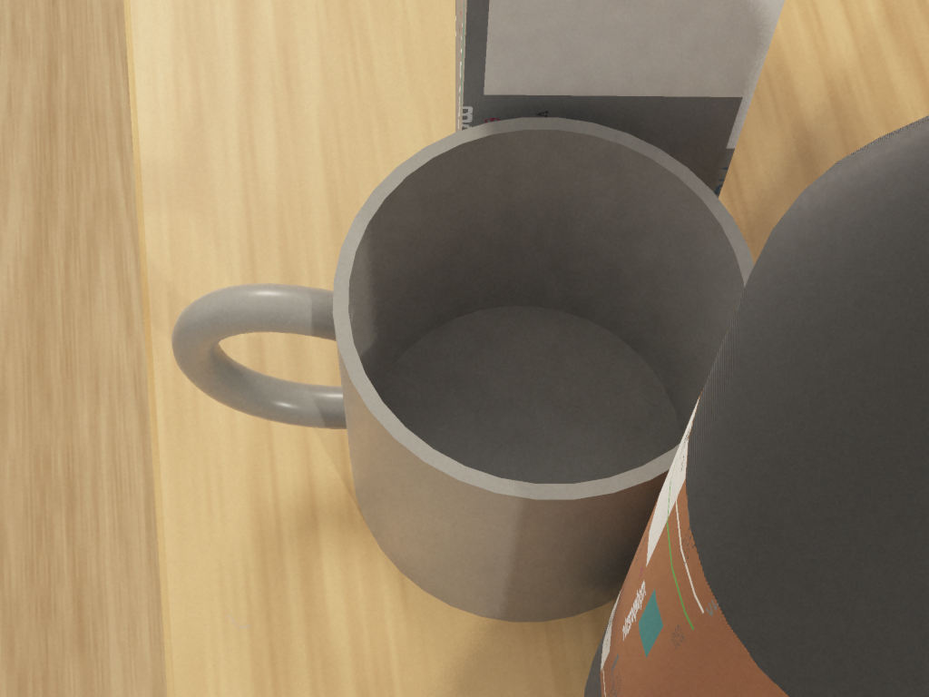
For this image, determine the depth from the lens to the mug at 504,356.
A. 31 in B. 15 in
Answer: B
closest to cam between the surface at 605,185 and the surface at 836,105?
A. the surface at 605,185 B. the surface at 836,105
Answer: A
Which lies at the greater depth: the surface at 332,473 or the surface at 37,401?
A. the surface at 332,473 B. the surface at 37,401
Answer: B
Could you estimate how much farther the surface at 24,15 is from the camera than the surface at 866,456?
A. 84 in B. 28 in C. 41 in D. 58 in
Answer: C
